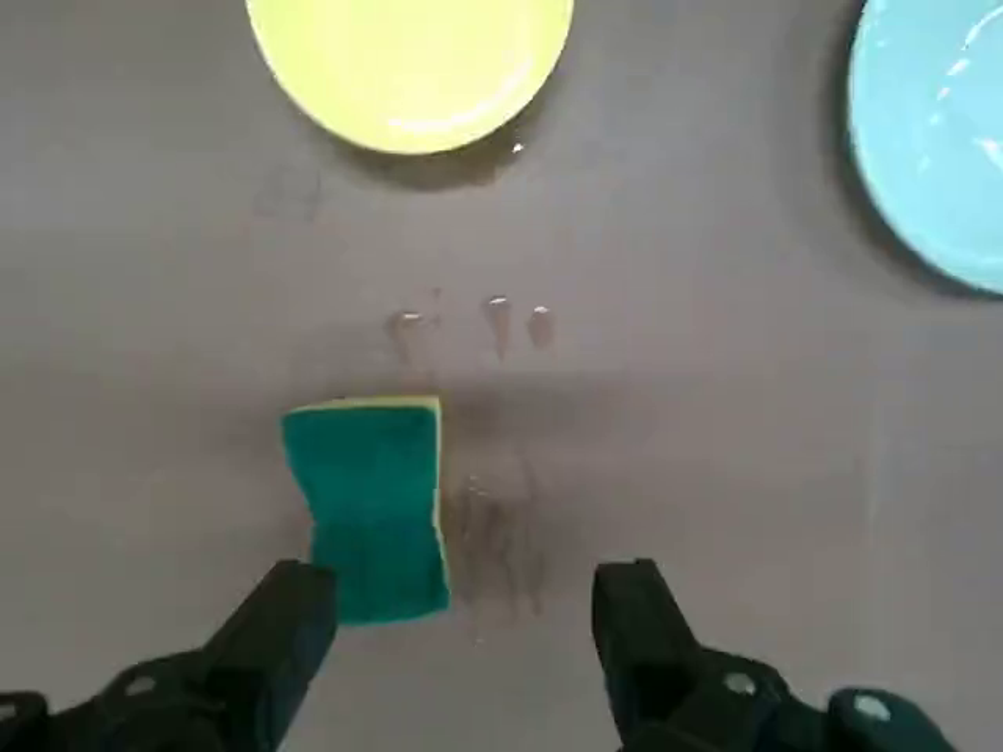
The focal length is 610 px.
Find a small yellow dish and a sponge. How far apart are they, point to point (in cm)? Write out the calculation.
Small yellow dish: pixel (401, 77), depth ~ 25.9 cm
Sponge: pixel (364, 455), depth ~ 26.3 cm
Difference across the image ~ 16.3 cm
Depth difference = 26.3 - 25.9 = 0.4 cm
Total distance = sqrt(difference across the image**2 + depth difference**2) = sqrt(16.3**2 + 0.4**2) = 16.3 cm
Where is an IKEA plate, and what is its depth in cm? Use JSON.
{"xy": [928, 55], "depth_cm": 26.1}
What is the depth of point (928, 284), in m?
0.282
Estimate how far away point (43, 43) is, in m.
0.263
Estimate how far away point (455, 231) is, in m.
0.277
